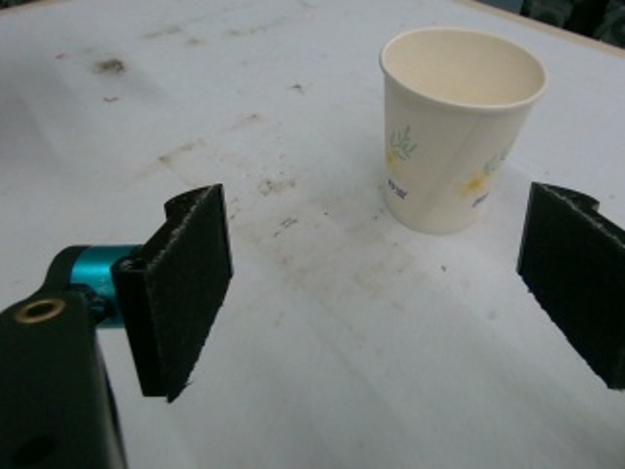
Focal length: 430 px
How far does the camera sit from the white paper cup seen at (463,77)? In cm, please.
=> 21.2 cm
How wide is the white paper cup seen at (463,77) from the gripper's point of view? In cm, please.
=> 5.7 cm
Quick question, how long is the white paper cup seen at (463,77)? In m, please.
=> 0.095 m
